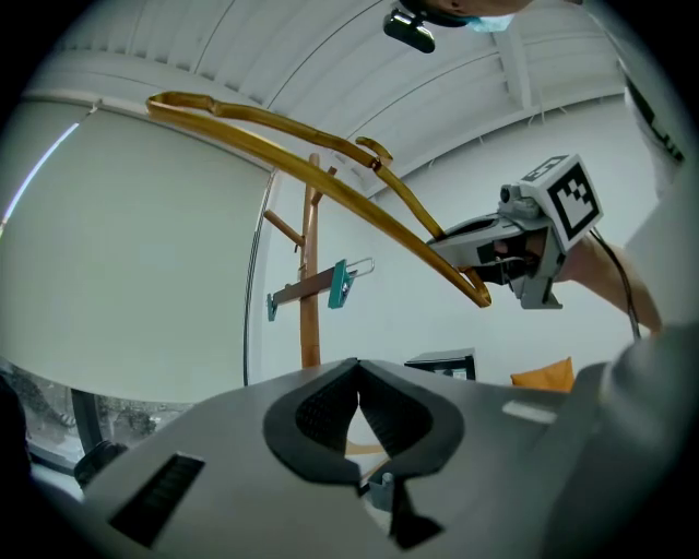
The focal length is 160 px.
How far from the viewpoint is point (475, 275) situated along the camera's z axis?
0.184 m

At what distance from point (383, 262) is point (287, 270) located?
0.980m

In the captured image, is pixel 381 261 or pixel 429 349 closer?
pixel 429 349

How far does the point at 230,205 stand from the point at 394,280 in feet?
4.616

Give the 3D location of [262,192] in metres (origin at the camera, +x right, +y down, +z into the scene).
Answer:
(-0.681, -0.662, 1.098)

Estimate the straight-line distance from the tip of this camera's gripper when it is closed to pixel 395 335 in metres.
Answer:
1.374

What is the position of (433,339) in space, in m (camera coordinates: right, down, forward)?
(0.626, 0.465, 1.148)

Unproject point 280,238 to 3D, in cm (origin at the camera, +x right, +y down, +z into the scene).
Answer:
(-40.8, -23.0, 89.1)

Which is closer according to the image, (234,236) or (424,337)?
(234,236)

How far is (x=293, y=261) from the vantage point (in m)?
0.920

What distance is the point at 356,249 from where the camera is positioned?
57.44 inches

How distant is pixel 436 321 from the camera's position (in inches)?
45.87

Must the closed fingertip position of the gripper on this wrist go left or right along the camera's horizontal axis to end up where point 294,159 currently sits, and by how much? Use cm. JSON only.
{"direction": "left", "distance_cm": 3.9}

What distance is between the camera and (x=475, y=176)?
1113 mm

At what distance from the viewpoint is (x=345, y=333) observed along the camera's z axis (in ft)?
3.525

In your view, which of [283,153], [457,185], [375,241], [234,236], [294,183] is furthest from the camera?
[375,241]

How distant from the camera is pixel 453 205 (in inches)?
48.20

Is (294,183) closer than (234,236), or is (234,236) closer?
(234,236)

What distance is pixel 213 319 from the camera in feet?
2.244

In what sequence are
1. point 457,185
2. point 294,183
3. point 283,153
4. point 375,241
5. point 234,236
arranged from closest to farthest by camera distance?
point 283,153 < point 234,236 < point 294,183 < point 457,185 < point 375,241

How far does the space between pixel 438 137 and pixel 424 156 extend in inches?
10.41

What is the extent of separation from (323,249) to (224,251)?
63.6 centimetres

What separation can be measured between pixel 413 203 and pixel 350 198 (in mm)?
104

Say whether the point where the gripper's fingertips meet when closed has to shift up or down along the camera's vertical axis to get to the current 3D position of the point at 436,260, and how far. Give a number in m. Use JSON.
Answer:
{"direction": "up", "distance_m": 0.068}

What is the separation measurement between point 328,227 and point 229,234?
2.276 feet

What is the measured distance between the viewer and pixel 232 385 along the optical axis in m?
0.641

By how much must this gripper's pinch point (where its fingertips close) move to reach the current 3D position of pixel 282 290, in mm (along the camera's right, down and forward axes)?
(-148, -28, 210)
